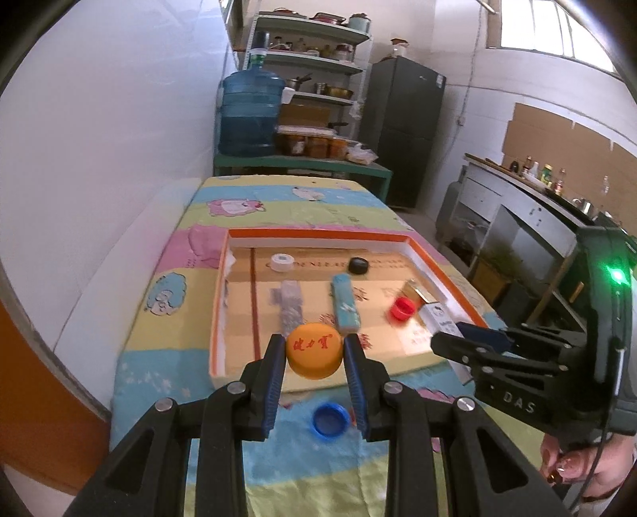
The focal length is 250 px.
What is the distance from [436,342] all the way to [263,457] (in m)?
0.16

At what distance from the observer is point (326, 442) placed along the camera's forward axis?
0.16m

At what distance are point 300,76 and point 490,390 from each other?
8.087 feet

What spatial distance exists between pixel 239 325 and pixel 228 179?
558mm

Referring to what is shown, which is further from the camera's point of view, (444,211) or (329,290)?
(444,211)

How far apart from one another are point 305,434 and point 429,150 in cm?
245.1

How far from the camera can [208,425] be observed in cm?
5.5

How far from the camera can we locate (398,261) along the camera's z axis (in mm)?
380

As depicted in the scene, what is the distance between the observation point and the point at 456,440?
5.1 centimetres

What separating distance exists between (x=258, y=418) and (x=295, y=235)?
1.006ft

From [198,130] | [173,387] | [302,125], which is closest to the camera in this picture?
[173,387]

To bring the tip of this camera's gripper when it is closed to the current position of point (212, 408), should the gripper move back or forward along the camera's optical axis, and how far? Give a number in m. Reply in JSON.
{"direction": "back", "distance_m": 0.068}

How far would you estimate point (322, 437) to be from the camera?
15.1 cm

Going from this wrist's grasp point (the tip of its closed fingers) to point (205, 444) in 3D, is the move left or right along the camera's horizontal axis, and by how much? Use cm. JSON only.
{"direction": "left", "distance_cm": 2.8}

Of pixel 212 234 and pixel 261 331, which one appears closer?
pixel 261 331

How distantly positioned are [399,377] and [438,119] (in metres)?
2.59

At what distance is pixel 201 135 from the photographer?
1.797 ft

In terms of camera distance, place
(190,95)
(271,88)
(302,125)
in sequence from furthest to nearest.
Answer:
(302,125) → (271,88) → (190,95)

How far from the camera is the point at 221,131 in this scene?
833 mm

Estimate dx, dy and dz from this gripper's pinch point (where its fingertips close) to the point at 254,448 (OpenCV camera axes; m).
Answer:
(-0.044, 0.089, 0.012)

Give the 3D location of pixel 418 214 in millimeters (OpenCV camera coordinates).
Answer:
(1039, -639, 2265)

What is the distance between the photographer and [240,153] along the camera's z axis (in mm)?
882

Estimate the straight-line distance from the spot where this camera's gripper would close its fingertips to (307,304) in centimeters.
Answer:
13.8

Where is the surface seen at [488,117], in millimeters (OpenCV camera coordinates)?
(1442, -1338, 1317)

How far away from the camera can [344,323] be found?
9.53 inches

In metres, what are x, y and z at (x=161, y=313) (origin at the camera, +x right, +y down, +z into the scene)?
(-0.166, 0.038, 0.225)

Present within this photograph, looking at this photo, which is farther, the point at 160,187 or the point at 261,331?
the point at 160,187
